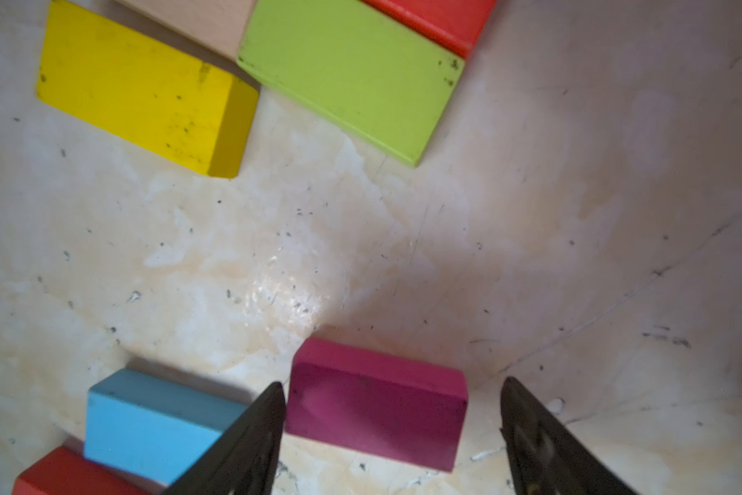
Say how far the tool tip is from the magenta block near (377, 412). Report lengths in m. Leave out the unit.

0.005

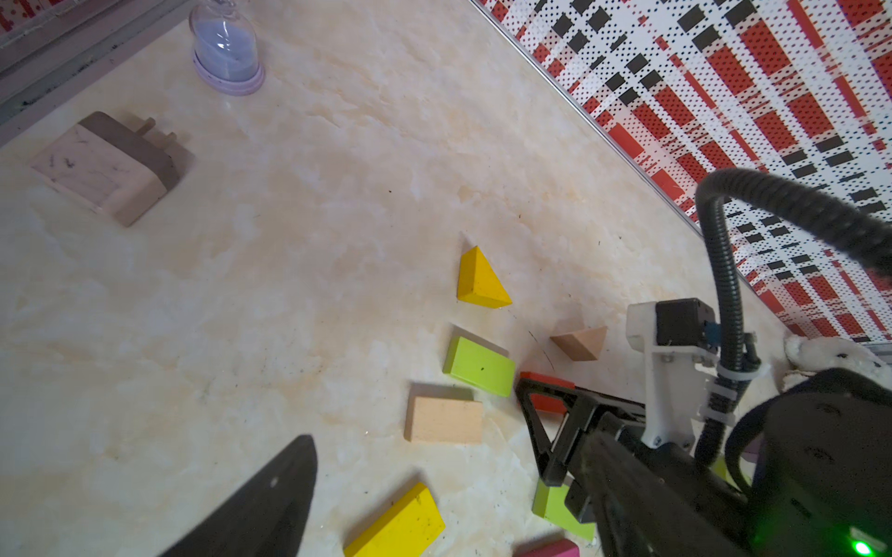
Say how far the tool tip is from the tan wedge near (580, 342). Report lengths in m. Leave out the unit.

0.242

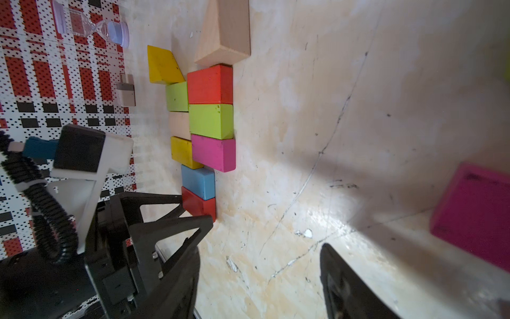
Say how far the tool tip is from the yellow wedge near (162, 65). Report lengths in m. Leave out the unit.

0.227

